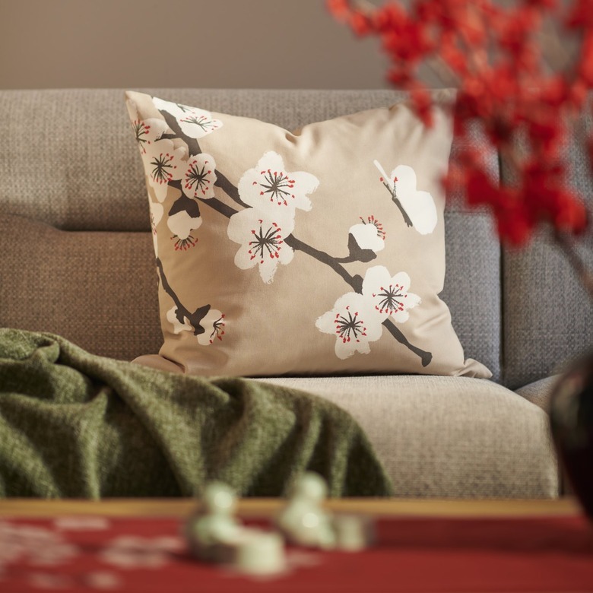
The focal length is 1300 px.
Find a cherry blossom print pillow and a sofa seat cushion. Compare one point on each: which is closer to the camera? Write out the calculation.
Cherry blossom print pillow: at (299, 243), depth ≈ 185.0 cm
Sofa seat cushion: at (448, 434), depth ≈ 158.9 cm
Comparison: 158.9 < 185.0
Closer to the camera: sofa seat cushion
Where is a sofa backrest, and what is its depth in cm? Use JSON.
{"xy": [109, 221], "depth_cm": 209.4}
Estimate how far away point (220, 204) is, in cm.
185.9
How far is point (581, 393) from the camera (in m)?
1.177
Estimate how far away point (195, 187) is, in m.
1.871
